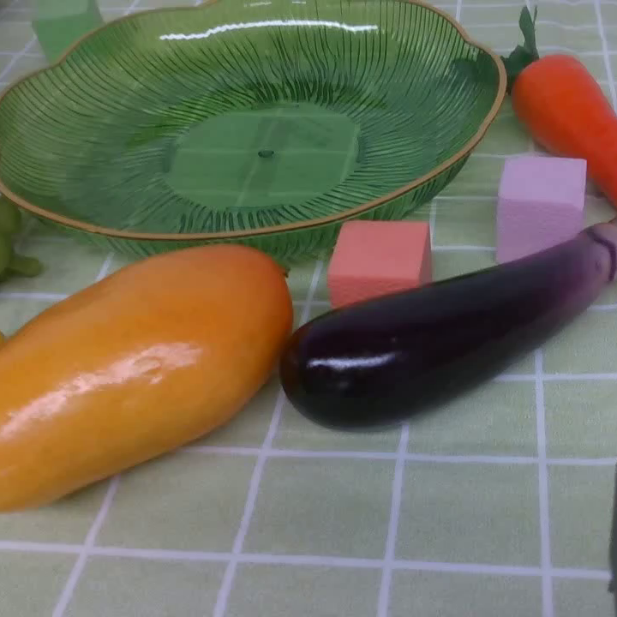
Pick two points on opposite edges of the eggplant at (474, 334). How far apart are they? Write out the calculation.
True size ~ 3.7 cm
Edge pixels: (456, 277), (489, 378)
Size in the image = sqrt((489 - 456)**2 + (378 - 277)**2) = 106 px
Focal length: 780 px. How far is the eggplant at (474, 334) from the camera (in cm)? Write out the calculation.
Distance = focal length * true size / size in the image = 780 * 3.7 / 106 = 27.2 cm
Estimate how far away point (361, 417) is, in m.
0.250
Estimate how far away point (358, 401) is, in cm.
24.6
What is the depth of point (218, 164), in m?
0.406
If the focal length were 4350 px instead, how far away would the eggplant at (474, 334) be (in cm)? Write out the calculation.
Distance = focal length * true size / size in the image = 4350 * 3.7 / 106 = 151.8 cm
